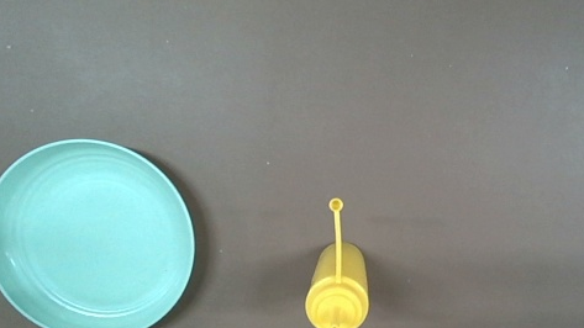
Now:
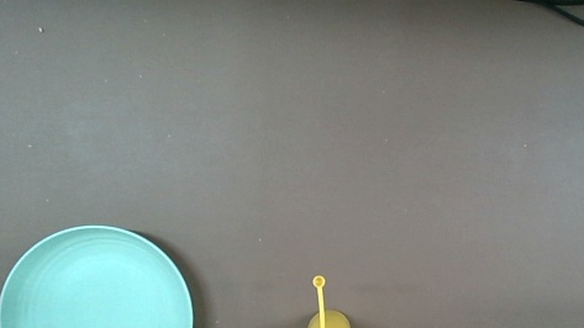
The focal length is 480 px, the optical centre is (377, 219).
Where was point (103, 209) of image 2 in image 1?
[94, 122]
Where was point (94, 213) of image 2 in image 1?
[84, 127]
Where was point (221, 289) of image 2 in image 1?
[225, 215]
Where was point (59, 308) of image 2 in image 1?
[49, 230]
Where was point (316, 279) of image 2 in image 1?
[333, 202]
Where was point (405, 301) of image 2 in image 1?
[425, 236]
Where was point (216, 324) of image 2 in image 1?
[220, 253]
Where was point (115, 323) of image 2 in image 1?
[110, 248]
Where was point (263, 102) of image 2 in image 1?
[274, 6]
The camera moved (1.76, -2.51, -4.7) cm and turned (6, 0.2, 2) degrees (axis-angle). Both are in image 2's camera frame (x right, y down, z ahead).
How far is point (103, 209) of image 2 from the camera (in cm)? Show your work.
Match in image 1: (94, 122)
Lens distortion: small
Without the rotation = (94, 122) rotated by (-6, -0.2, -2) degrees = (94, 183)
Parallax in y = 183 - 209 = -26 px
Pixels from centre = 183 - 219 = -36 px
Depth = (focal length * move down - pixels from centre * move ahead) / parallax = (480 * (-2.51) - (-36) * (-4.7)) / (-26) = (-1204.8 - 169.2) / (-26) = -1374 / (-26) = 52.8 cm
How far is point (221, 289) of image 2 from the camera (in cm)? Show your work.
Match in image 1: (225, 215)
Lens distortion: small
Without the rotation = (225, 215) rotated by (-6, -0.2, -2) degrees = (223, 271)
Parallax in y = 271 - 289 = -18 px
Pixels from centre = 271 - 219 = 52 px
Depth = (focal length * move down - pixels from centre * move ahead) / parallax = (480 * (-2.51) - 52 * (-4.7)) / (-18) = (-1204.8 - (-244.4)) / (-18) = -960.4 / (-18) = 53.4 cm
